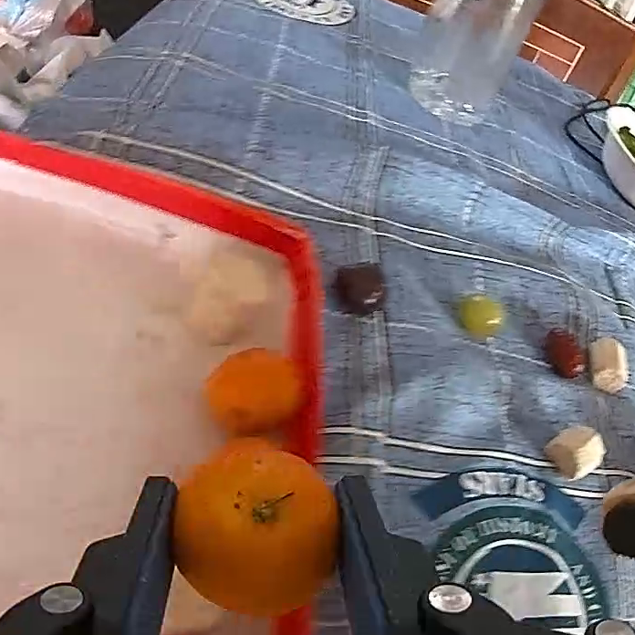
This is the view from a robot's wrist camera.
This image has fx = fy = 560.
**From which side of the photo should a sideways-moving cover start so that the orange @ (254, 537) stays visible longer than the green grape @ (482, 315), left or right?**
right

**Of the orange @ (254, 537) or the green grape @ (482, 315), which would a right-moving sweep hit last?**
the green grape

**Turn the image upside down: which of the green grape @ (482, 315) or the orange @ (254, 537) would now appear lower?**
the green grape

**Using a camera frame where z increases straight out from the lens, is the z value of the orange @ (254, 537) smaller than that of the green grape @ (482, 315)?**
yes

